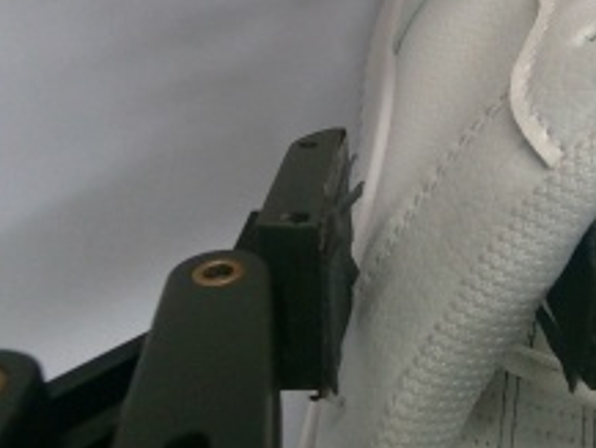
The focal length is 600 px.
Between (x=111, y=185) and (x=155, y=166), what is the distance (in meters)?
0.01

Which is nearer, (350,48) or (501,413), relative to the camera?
(501,413)

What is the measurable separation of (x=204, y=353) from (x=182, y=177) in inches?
4.09

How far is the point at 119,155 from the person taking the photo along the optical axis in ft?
0.54

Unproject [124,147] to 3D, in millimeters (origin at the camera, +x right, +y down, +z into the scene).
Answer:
(-44, -21, 166)

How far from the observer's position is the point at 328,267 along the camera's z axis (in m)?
0.08

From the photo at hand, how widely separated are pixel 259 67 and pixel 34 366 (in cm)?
12.5

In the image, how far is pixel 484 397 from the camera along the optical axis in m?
0.12

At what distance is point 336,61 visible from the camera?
0.582ft

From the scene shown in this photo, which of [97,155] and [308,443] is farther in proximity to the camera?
[97,155]

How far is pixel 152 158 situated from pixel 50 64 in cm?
3.9

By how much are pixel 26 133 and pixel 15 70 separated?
0.02 m

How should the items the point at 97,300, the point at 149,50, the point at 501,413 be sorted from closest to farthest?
the point at 501,413 → the point at 97,300 → the point at 149,50

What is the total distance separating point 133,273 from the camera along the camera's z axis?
15.6cm

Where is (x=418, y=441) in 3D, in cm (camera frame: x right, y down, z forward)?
(1.7, 2.9, 8.1)

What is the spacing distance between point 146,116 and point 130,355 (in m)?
0.11

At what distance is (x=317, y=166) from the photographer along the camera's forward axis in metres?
0.10

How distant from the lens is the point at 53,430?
6.9cm

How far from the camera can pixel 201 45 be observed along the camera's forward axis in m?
0.18

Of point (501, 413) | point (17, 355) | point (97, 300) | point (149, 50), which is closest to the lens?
point (17, 355)

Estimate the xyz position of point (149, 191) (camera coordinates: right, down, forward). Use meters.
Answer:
(-0.037, -0.009, 0.163)

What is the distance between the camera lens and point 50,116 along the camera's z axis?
16.7cm

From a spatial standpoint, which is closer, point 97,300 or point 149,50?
point 97,300
